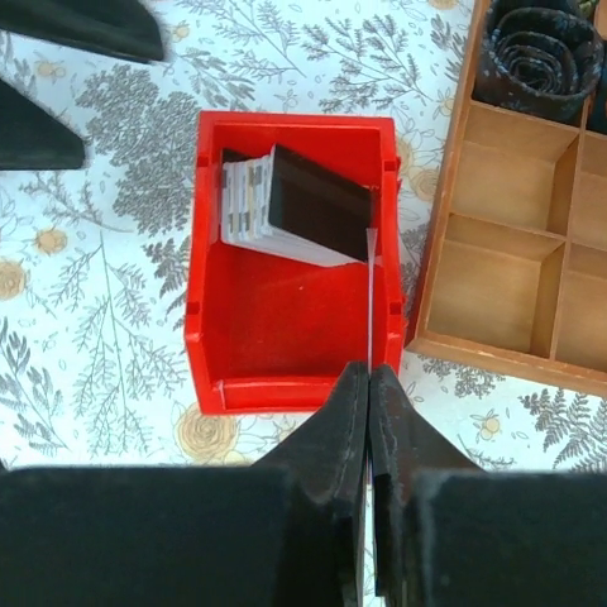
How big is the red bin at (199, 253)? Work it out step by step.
True size ≈ 18.2 cm
Edges: (291, 413), (302, 115)
Size in pixels = √((302 − 291)² + (413 − 115)²) = 298 px
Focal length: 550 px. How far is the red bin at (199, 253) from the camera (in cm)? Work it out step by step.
Distance from the camera = focal length × true size ÷ size in pixels = 550 × 18.2 ÷ 298 = 33.6 cm
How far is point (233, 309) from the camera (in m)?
0.375
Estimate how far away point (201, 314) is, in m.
0.300
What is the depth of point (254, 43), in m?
0.431
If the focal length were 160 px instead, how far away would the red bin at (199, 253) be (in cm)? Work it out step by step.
Distance from the camera = focal length × true size ÷ size in pixels = 160 × 18.2 ÷ 298 = 9.8 cm
